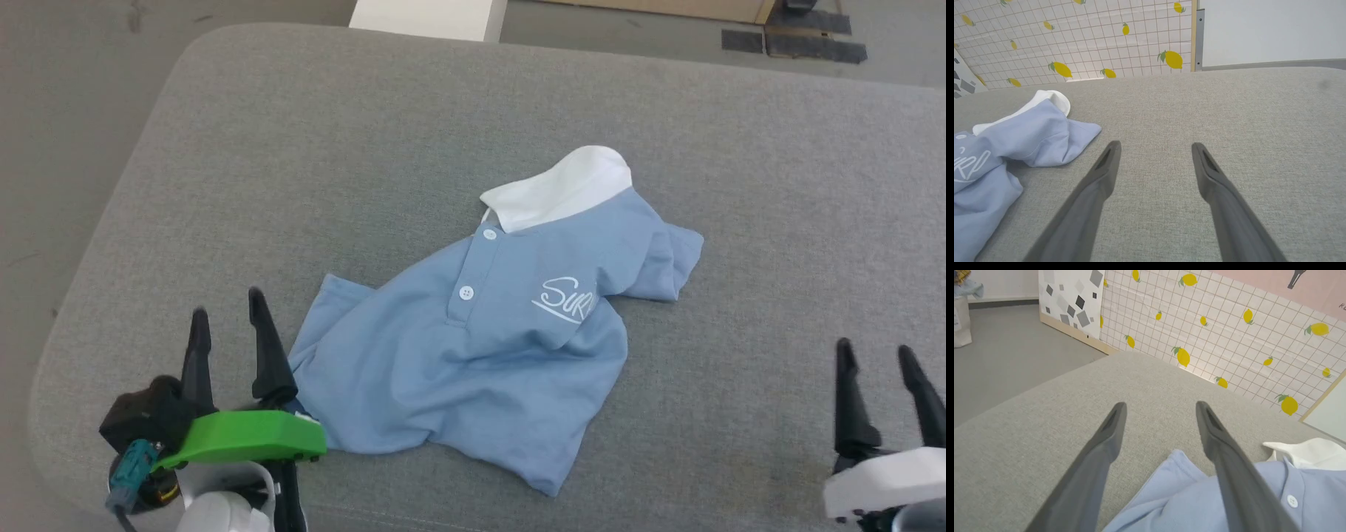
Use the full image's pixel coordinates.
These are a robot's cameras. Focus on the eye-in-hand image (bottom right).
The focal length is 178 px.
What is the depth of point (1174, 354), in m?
0.995
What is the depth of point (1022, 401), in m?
0.275
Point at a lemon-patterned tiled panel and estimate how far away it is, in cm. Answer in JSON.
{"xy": [1231, 325], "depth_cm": 81.5}
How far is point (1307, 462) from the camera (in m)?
0.252
